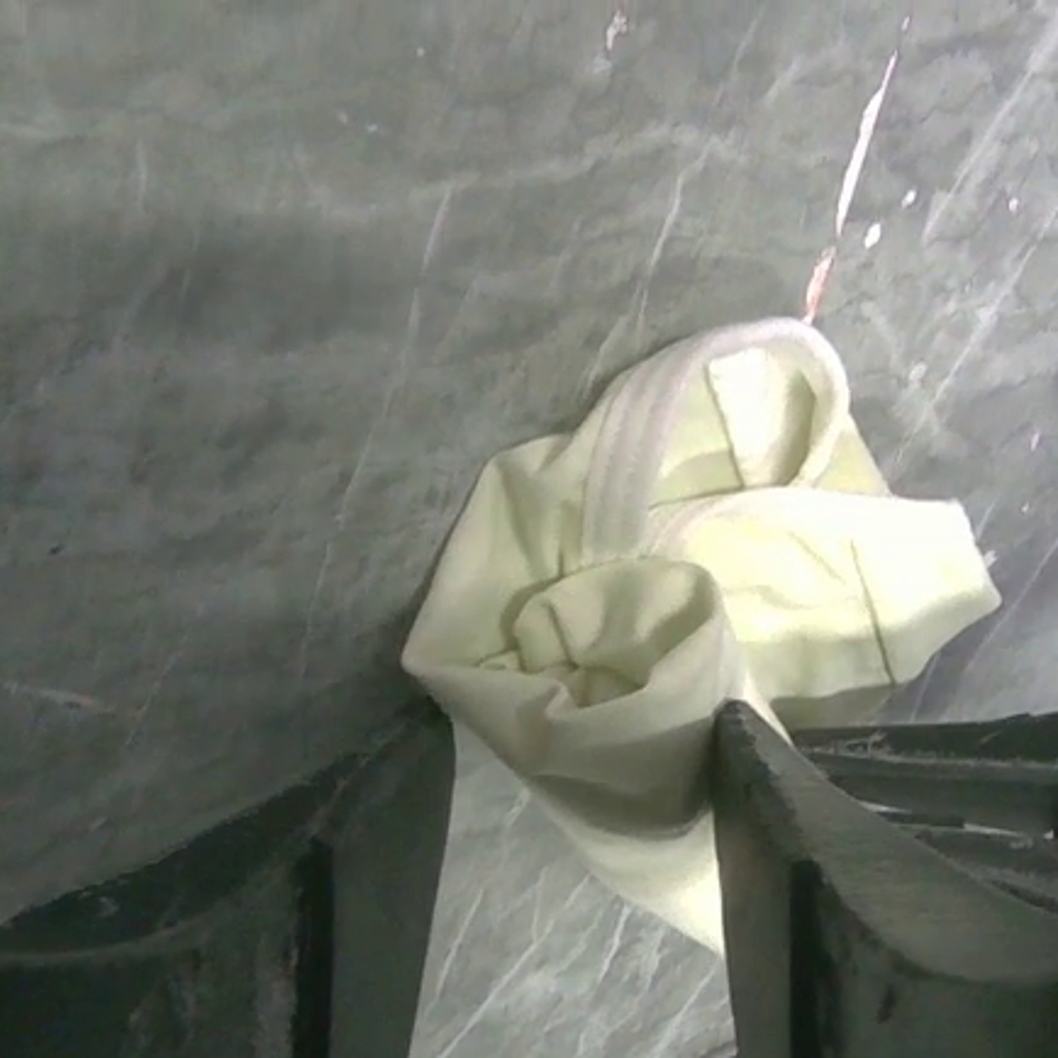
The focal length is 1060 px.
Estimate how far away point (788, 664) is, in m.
0.175
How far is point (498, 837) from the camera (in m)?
0.173
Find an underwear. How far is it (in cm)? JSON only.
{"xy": [683, 586], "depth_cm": 14.0}
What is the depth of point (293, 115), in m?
0.102
